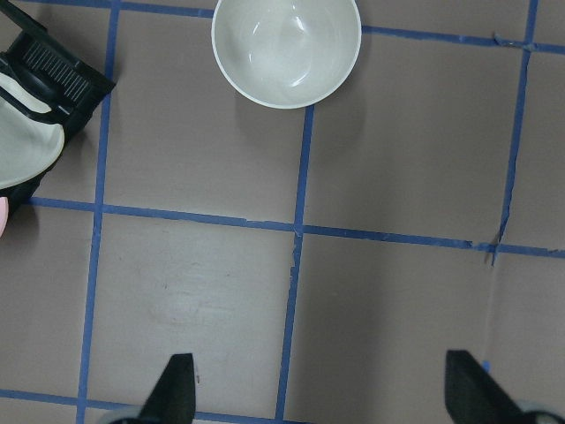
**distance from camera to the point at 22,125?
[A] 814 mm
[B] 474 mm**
B

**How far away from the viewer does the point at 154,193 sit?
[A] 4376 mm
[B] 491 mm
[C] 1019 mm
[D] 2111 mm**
B

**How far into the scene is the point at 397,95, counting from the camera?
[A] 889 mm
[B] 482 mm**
B

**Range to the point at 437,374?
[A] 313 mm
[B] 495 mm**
B

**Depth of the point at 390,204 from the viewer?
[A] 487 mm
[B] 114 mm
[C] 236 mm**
A

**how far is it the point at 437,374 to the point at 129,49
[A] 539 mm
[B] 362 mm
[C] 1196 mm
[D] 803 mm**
A

